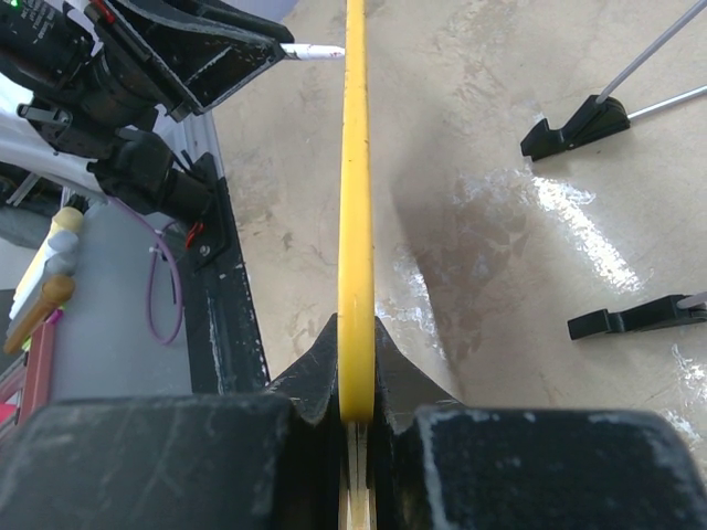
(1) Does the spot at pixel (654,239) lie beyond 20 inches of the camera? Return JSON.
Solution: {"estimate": false}
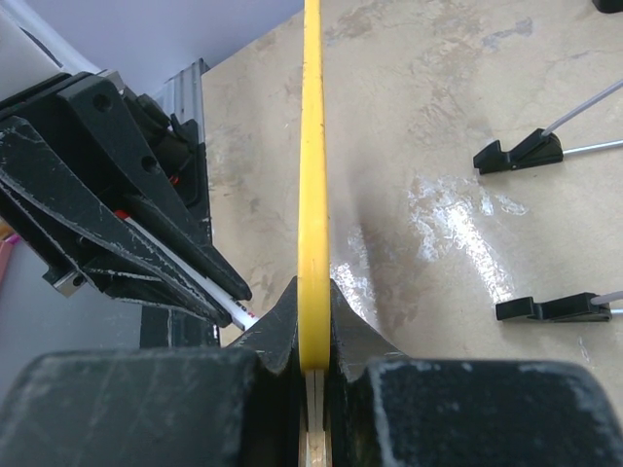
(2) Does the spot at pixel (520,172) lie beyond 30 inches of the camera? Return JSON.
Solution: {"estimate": false}
